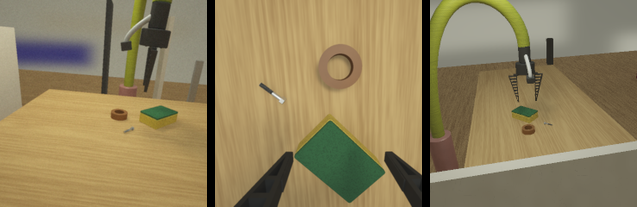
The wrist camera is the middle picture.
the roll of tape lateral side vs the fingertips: right
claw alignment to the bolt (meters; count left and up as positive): 0.079, 0.028
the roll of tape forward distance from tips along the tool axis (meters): 0.090
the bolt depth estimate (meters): 0.199
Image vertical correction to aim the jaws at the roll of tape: up
